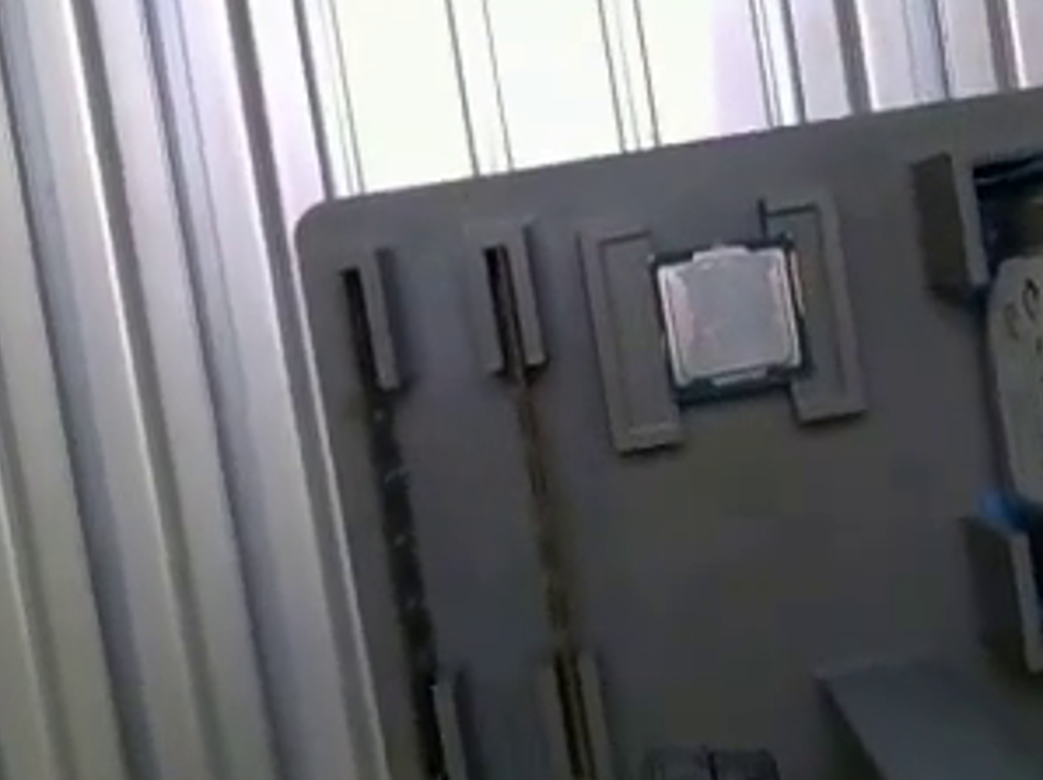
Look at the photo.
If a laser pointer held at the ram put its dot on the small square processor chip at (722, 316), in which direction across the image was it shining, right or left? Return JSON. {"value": "right"}
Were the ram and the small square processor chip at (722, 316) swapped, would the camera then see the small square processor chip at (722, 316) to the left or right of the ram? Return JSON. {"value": "left"}
